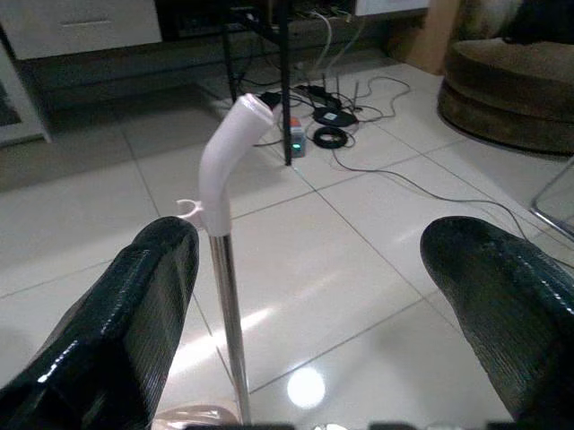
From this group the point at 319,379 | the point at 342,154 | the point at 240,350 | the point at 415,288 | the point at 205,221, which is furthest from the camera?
the point at 342,154

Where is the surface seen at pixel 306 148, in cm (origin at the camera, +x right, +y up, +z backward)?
(8.0, 26.5, -151.1)

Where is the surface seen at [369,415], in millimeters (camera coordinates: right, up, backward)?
(171, -420, -749)

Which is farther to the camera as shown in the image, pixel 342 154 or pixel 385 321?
pixel 342 154

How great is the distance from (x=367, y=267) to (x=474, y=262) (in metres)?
0.989

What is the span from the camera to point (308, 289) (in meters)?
0.980

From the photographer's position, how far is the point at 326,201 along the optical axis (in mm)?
1258

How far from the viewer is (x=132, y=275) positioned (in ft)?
0.217

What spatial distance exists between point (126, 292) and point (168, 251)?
1.8 centimetres

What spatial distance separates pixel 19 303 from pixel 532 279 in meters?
1.163

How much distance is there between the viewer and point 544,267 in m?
0.067

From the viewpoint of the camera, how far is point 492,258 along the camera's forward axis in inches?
2.91

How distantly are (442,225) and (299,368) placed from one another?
80.4 cm

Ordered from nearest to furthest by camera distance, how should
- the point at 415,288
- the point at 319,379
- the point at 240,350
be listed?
1. the point at 240,350
2. the point at 319,379
3. the point at 415,288

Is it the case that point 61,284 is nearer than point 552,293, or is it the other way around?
point 552,293

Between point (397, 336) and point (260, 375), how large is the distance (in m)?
0.341

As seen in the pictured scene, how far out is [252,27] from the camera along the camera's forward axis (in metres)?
1.268

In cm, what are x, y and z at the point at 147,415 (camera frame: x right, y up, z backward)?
(-3.0, -4.4, -7.9)

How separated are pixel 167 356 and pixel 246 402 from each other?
0.484 m

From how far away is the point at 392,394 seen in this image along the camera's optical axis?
30.72 inches

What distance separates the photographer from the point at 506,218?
1.197 metres

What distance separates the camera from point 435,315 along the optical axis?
0.922 meters

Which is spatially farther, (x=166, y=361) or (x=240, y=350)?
(x=240, y=350)
